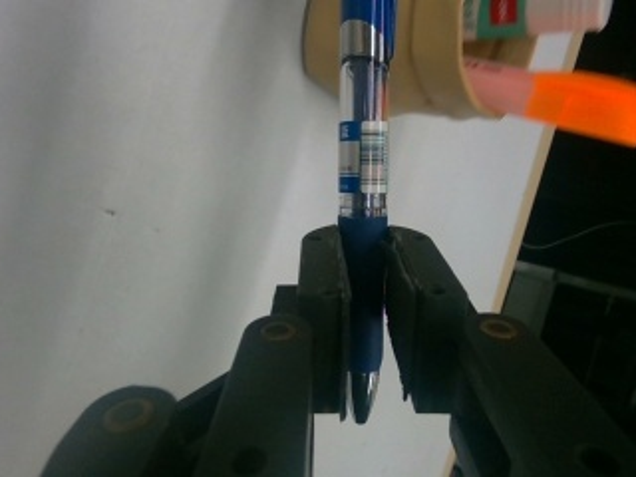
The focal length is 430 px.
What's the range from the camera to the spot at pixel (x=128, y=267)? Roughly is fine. 0.16 m
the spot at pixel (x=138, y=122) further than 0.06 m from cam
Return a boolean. true
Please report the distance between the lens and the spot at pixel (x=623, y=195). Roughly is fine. 1.45 m
